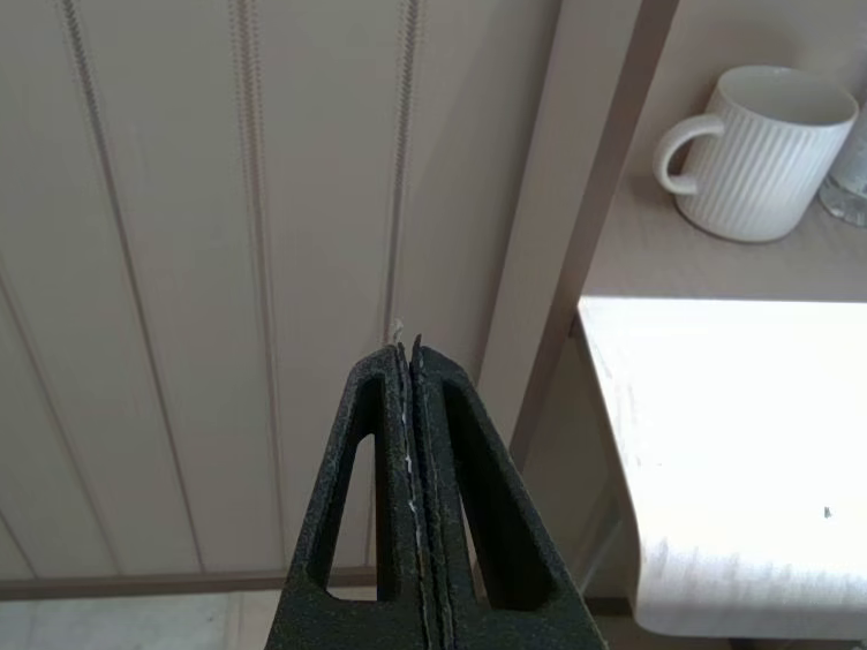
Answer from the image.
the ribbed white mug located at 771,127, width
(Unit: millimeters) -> 101 millimeters
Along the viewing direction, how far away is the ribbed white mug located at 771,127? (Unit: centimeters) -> 49.9 centimeters
